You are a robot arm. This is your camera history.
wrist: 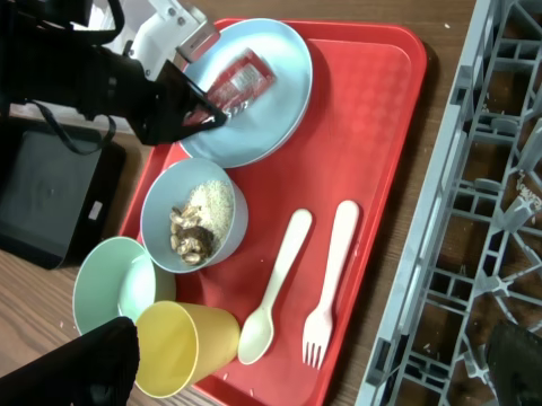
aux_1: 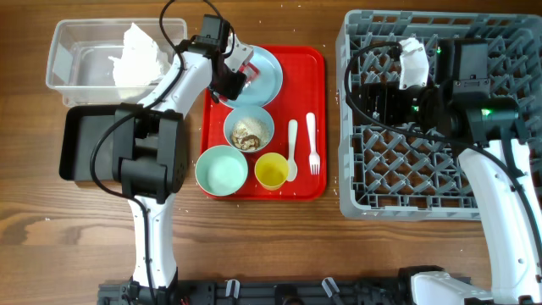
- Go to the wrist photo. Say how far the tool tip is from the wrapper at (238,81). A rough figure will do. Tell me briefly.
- The Euclidean distance from the gripper fingertips to the wrapper at (238,81) is 36 cm.
